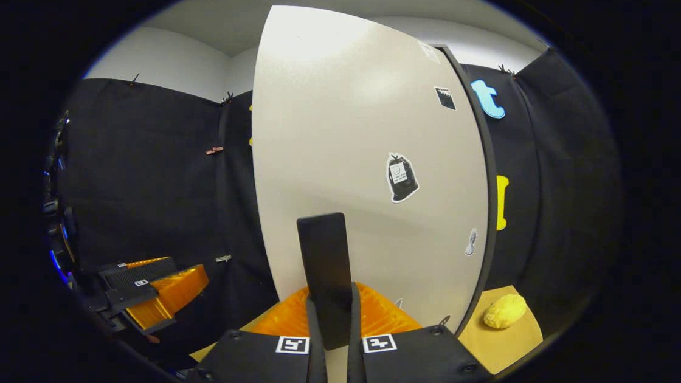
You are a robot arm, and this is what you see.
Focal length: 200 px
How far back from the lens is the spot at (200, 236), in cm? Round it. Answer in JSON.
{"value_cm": 81}

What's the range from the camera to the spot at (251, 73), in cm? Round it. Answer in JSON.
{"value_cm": 88}

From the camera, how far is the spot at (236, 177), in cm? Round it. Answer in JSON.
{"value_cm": 85}

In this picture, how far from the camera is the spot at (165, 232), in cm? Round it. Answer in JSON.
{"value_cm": 68}

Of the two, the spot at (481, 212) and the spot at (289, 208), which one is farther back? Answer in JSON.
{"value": "spot at (481, 212)"}

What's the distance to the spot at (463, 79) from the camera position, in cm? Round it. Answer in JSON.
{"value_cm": 27}

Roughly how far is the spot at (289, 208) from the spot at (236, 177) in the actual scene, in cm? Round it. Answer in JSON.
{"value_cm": 86}

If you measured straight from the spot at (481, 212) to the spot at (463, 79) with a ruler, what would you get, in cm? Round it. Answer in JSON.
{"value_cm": 29}

